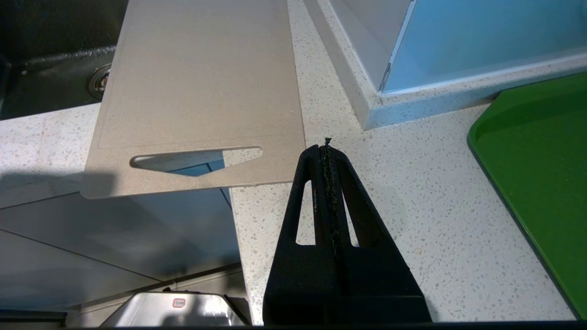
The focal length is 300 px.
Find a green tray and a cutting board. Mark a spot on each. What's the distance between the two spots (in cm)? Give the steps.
Green tray: at (528, 132), depth ~ 35.6 cm
Cutting board: at (200, 95), depth ~ 37.5 cm
Difference in the image plane ~ 41.1 cm
Depth difference = 37.5 - 35.6 = 1.9 cm
Straight-line distance = sqrt(difference in the image plane**2 + depth difference**2) = sqrt(41.1**2 + 1.9**2) = 41.1 cm
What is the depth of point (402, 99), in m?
0.325
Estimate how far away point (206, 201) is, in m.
0.486
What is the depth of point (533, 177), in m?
0.328
